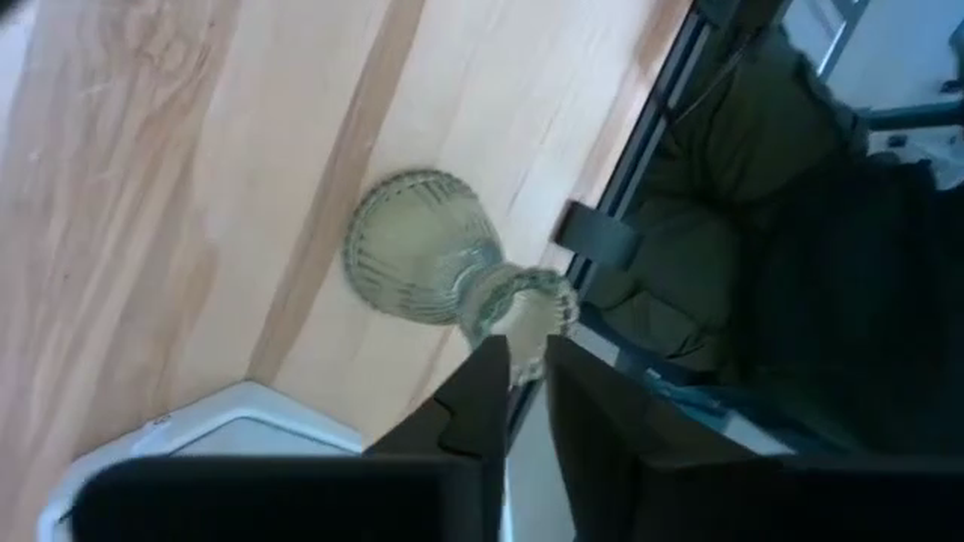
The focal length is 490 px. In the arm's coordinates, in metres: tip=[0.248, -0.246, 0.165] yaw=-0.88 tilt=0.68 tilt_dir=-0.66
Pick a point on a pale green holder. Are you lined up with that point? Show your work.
Pale green holder: at (427, 270)
Going straight down, the gripper lands at: (322, 269)
Gap right in the picture ≈ 0.024 m
Gap up in the picture ≈ 0.004 m
Picture right, in the arm's axes = (cos(yaw), sin(yaw)) = (cos(-0.88), sin(-0.88)) = (0.637, -0.771)
Picture up, in the arm's axes = (-sin(yaw), cos(yaw)) = (0.771, 0.637)
Move = gap right · picture right + gap up · picture up = 0.024 · (0.637, -0.771) + 0.004 · (0.771, 0.637) = (0.018, -0.016) m
Goal = tip + move = (0.248, -0.246) + (0.018, -0.016) = (0.266, -0.262) m
Distance to move = √(0.018² + (-0.016)²) = 0.024 m
Lined up (within 0.02 m)? 0.024 ≥ 0.02, so no
